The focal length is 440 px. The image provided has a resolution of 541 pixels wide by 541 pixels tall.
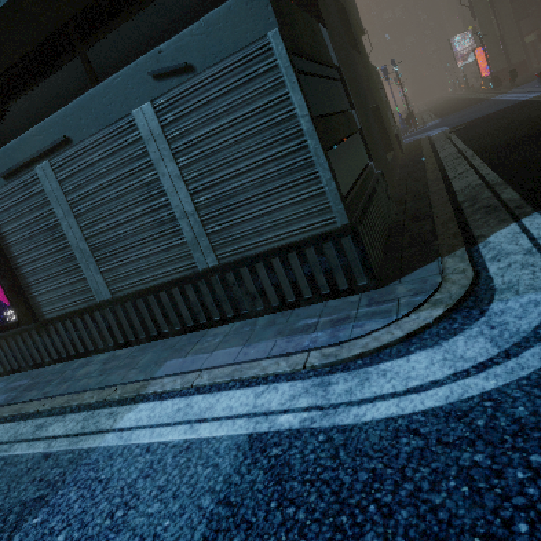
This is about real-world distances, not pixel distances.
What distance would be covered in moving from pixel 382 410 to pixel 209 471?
4.19ft

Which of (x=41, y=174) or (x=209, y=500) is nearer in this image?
(x=209, y=500)

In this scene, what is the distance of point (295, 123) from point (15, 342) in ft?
20.1

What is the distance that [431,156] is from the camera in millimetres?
13813

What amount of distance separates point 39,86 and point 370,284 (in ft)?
20.8

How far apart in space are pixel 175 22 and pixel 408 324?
5.14 metres

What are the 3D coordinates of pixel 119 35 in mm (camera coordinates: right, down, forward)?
(-2323, -3604, 6335)

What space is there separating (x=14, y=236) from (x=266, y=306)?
4.18m

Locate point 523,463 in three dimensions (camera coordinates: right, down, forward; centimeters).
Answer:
(123, 95, 243)

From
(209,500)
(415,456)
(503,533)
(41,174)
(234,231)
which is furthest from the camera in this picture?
(41,174)

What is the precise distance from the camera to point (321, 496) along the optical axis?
2.63 meters

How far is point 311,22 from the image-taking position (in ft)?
21.5

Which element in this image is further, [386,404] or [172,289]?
[172,289]

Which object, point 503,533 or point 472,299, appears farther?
point 472,299

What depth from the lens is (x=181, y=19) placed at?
19.8 feet

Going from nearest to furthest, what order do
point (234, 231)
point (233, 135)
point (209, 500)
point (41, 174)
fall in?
1. point (209, 500)
2. point (233, 135)
3. point (234, 231)
4. point (41, 174)

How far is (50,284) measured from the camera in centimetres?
659

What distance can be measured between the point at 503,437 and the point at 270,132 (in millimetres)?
3535

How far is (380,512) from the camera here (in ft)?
7.89

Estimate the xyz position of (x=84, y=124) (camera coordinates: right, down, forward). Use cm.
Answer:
(-249, -195, 551)

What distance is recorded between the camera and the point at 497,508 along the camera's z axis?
7.34 feet

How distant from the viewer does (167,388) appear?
4.70 metres

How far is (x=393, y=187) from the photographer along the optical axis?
10.4 m
